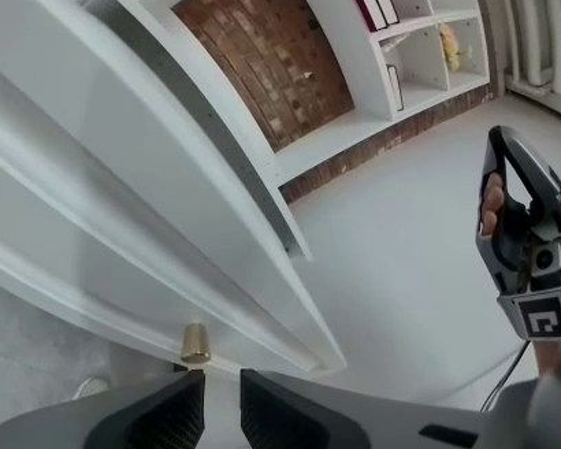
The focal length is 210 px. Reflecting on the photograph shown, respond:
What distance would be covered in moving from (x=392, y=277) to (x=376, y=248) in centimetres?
13.5

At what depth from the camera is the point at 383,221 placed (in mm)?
899

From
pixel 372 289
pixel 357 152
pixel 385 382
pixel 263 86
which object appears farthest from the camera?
pixel 357 152

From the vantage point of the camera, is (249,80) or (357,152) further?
(357,152)

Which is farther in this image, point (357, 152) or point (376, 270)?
point (357, 152)

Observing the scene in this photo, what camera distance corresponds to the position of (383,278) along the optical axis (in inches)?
29.01

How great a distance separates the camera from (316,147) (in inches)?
33.08

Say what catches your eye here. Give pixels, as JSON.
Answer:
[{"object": "small brass knob", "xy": [194, 344]}]

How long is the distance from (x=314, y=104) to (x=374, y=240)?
0.648 m

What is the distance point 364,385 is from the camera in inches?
20.08

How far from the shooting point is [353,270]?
0.803 meters

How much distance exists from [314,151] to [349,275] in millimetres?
490

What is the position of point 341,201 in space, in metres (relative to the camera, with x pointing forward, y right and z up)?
(1.066, 0.301, 0.114)

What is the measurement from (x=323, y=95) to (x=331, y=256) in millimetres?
722

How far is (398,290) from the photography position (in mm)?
685

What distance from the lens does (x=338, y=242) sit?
914mm

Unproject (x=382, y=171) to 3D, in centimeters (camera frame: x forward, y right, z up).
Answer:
(109.3, 53.0, 27.9)

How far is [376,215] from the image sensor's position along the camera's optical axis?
3.059ft
